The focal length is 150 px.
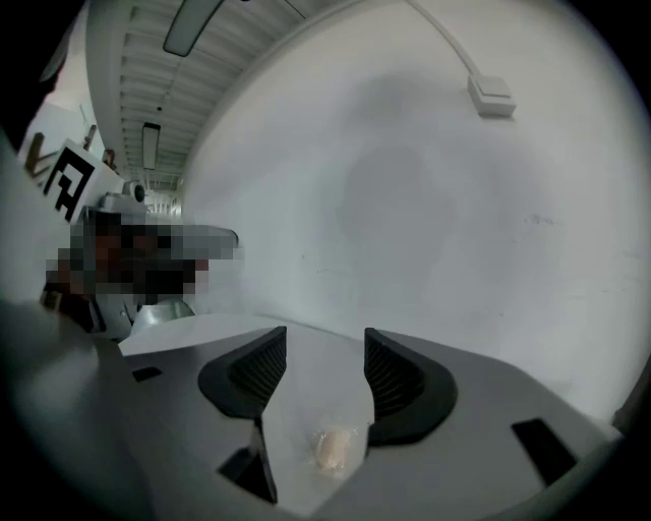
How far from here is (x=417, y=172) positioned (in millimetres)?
269

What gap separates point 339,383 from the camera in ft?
0.88

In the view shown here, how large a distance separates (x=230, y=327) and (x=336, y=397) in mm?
414

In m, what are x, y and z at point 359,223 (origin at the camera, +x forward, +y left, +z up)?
(0.356, -0.081, 0.077)

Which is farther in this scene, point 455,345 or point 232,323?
point 232,323

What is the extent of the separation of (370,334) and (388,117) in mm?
438

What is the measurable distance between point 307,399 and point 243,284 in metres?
0.64

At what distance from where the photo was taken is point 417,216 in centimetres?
28.2

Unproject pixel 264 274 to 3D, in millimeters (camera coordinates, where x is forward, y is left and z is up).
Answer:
(599, 244, -74)

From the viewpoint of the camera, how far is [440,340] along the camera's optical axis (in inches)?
10.65

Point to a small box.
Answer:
[491, 94]

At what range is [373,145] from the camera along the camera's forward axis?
30.9cm

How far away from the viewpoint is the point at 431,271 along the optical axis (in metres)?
0.28

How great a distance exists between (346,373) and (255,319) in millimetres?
390

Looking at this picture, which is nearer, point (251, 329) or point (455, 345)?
point (455, 345)

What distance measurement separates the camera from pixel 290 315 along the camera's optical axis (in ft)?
1.76

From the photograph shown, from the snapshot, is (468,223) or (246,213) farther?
(246,213)

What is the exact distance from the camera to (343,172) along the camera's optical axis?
363 millimetres
